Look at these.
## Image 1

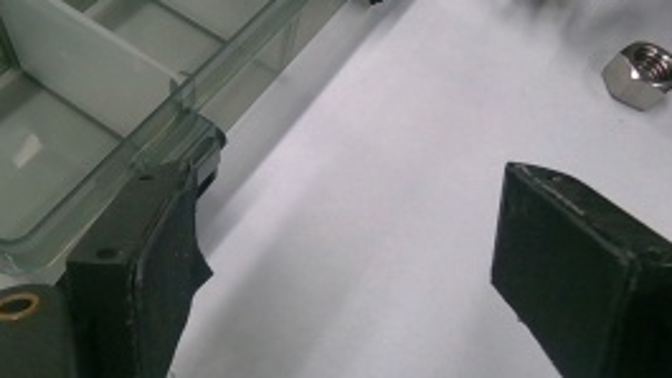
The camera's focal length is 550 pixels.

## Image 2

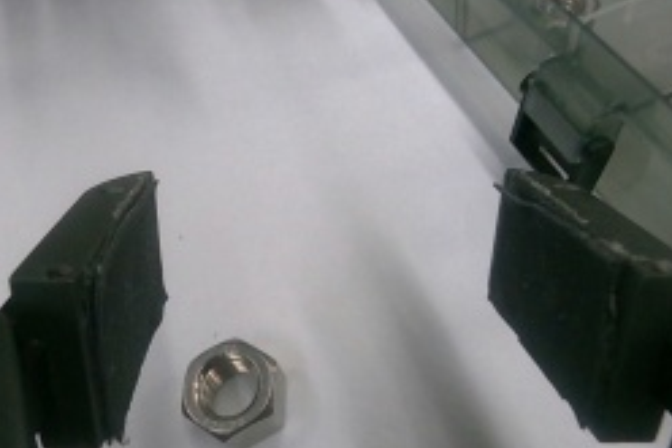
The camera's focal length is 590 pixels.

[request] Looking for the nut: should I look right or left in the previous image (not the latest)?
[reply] right
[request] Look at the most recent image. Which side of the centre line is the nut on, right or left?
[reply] left
